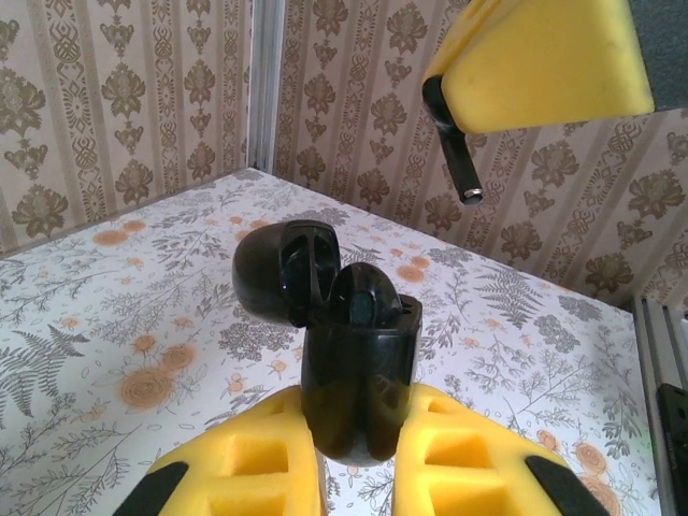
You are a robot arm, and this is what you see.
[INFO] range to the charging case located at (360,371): 74 millimeters
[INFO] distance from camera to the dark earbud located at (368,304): 79 millimeters
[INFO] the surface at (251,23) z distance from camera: 738 millimeters
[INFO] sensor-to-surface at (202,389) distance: 380 millimeters
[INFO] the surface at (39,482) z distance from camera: 292 millimeters
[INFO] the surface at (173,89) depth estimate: 651 millimeters
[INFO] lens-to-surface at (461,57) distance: 93 millimeters
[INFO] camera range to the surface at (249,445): 72 millimeters
